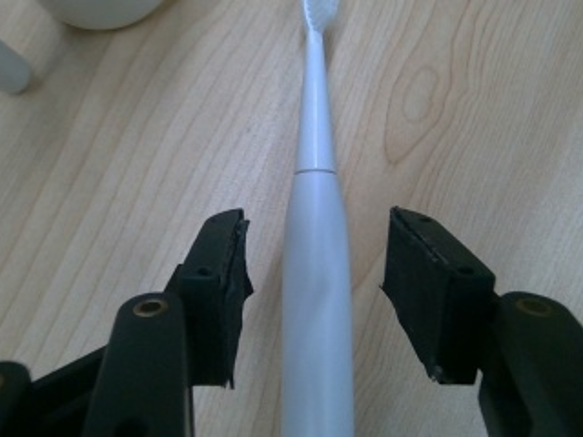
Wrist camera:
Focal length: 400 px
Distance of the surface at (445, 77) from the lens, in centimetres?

Around 16.7 centimetres

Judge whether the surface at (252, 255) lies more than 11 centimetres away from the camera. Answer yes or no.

Yes

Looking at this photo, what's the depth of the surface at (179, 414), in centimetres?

Around 4.8 centimetres

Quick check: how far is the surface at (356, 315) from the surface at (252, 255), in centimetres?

Around 4.7 centimetres

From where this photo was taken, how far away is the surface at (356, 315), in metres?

Around 0.155 metres

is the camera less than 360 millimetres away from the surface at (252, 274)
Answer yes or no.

Yes

